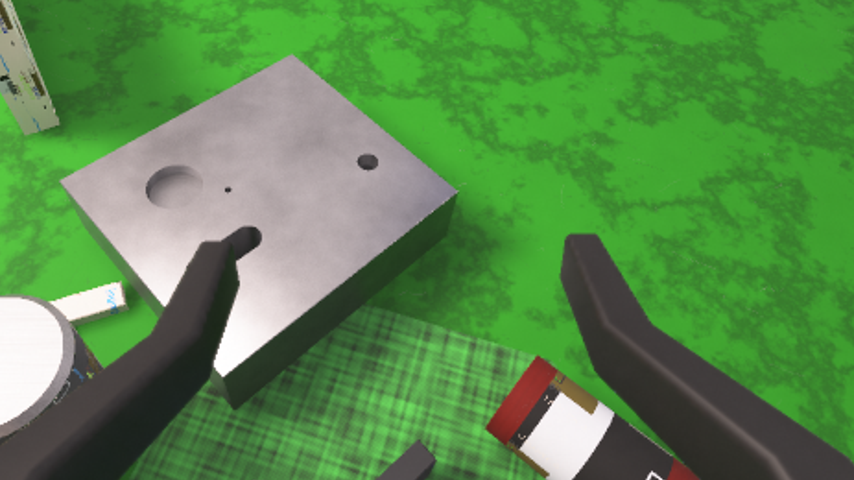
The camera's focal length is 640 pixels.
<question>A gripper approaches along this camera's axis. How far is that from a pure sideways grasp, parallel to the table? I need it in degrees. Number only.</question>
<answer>57</answer>
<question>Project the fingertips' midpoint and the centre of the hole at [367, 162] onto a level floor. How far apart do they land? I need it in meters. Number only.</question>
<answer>0.219</answer>
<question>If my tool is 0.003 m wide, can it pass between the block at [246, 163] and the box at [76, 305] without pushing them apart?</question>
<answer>yes</answer>
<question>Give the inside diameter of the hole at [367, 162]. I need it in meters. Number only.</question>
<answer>0.015</answer>
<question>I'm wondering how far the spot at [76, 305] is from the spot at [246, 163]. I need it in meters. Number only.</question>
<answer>0.145</answer>
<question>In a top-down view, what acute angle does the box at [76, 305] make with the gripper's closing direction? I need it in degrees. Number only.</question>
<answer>22</answer>
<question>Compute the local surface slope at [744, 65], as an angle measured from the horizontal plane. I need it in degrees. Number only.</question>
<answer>0</answer>
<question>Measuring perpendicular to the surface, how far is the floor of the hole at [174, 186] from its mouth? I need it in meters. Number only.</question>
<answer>0.009</answer>
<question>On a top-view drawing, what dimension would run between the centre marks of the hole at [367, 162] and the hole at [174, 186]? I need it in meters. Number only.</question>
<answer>0.132</answer>
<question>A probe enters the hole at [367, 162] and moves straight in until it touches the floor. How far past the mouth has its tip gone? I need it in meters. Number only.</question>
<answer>0.013</answer>
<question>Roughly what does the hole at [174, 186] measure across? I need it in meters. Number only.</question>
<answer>0.037</answer>
